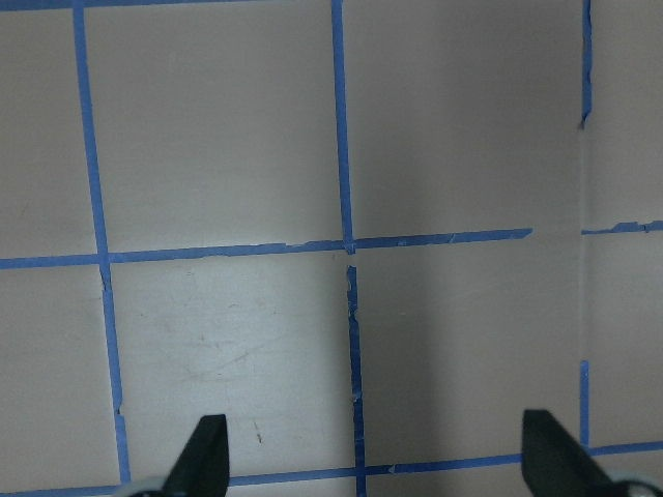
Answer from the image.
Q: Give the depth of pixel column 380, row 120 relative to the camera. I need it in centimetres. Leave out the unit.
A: 46.5
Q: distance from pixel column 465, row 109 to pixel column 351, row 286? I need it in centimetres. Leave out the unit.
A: 20.7
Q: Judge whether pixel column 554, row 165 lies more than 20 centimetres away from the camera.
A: yes
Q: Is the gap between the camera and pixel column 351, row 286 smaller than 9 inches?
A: no
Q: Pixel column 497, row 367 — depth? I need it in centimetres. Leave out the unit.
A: 49.8
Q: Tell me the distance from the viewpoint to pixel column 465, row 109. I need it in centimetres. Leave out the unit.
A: 46.8
